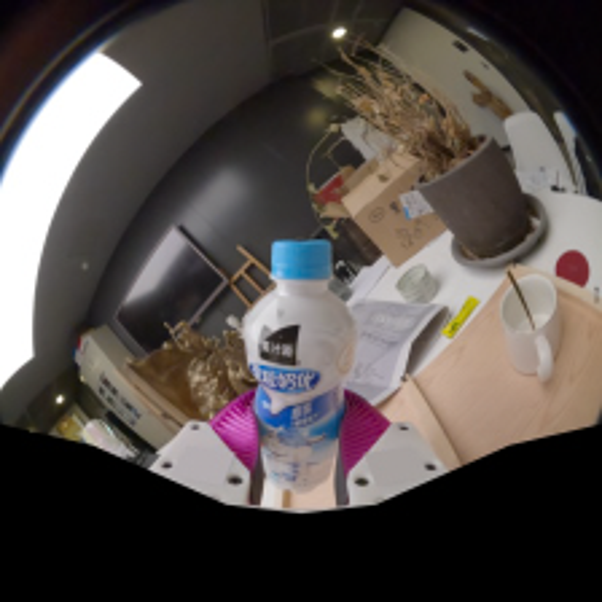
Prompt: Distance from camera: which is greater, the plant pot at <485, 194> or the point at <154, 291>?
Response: the point at <154, 291>

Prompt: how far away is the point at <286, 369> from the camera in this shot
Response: 0.09 meters

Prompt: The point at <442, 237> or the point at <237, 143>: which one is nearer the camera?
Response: the point at <442, 237>

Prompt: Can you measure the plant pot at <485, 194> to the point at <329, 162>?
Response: 2.35 meters

